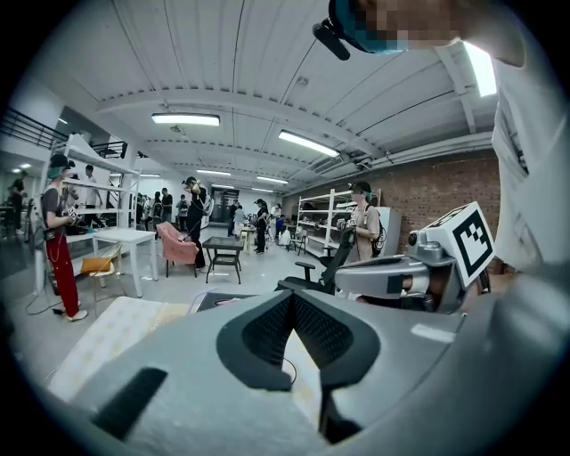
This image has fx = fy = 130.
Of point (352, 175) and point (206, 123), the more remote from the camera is point (352, 175).
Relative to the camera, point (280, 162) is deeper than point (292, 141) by one hundred sixty-two centimetres.
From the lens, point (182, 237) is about two hundred eight centimetres away.
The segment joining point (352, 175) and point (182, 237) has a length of four hundred thirty-four centimetres.
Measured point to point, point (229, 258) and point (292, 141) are two hundred thirty-seven centimetres apart.
